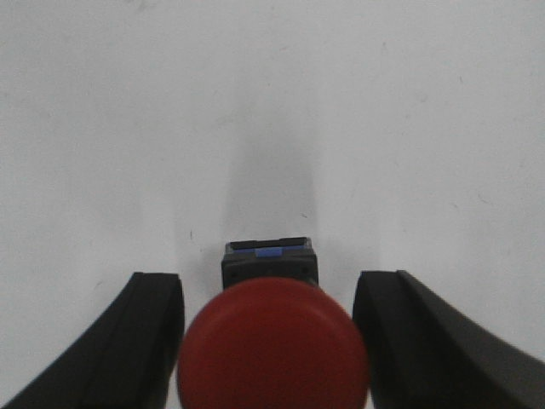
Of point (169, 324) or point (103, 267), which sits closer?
point (169, 324)

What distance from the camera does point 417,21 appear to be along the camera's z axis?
15.9 cm

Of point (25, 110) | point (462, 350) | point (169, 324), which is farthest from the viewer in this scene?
point (25, 110)

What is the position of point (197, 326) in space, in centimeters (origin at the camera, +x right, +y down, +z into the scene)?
(-1.5, 2.8, 8.6)

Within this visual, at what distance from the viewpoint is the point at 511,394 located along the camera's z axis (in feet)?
0.20

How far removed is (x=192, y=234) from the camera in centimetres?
15.9

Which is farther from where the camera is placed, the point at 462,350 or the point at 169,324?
the point at 169,324

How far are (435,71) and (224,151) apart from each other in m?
0.09

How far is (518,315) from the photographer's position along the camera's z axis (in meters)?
0.17

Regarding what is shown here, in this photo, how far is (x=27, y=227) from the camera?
0.512 ft

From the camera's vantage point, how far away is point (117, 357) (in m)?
0.08

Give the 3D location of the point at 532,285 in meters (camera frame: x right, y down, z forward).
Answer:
(0.102, 0.037, 0.166)

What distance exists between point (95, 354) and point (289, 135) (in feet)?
0.34

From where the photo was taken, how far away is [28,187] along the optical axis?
15.5cm

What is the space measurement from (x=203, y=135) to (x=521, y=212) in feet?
0.41

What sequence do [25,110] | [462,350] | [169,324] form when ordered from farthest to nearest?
[25,110], [169,324], [462,350]

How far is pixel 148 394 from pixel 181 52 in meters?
0.12

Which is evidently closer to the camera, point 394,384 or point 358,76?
point 394,384

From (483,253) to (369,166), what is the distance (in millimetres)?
56

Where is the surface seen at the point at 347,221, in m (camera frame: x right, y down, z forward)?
(0.029, 0.012, 0.162)

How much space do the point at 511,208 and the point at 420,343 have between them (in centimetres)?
10.2

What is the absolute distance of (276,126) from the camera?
15.9 cm

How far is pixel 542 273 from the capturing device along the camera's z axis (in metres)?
0.17
